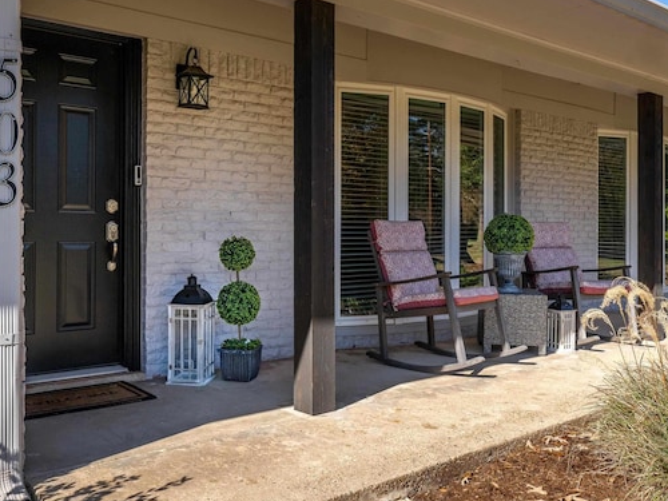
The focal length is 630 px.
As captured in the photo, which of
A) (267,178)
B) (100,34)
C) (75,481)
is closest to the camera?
(75,481)

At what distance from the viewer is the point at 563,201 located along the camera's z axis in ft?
22.8

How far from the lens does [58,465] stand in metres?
2.45

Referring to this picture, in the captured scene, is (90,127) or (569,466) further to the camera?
(90,127)

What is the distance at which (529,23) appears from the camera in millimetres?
4106

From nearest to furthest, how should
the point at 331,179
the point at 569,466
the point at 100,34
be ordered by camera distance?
the point at 569,466 < the point at 331,179 < the point at 100,34

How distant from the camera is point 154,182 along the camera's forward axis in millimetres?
4008

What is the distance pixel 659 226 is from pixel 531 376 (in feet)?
7.40

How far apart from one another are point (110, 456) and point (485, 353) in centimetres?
292

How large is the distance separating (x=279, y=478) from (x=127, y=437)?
0.88 meters

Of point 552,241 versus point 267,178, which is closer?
point 267,178

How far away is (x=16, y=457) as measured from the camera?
2.30 m

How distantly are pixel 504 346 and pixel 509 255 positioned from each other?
28.0 inches

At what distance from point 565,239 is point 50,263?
4.41m

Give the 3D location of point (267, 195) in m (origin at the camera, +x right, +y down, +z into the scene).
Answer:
(-0.48, -0.40, 4.59)

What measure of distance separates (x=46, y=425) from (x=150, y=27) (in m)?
2.45

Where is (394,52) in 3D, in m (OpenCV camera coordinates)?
(0.49, -1.60, 5.15)

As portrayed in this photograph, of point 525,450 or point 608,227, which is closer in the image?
point 525,450

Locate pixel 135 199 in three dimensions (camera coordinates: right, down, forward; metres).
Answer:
(-1.26, -0.32, 4.00)

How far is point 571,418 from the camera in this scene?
318 centimetres

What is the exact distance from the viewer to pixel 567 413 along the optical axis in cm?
324

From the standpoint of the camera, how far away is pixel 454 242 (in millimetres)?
5646

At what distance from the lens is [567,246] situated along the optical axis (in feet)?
19.4
